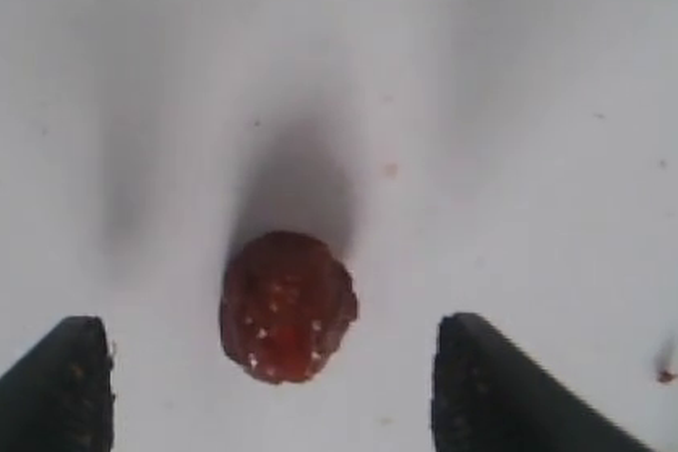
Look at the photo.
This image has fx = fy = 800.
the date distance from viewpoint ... 12.3 centimetres.
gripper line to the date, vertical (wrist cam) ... Up by 0.8 centimetres.
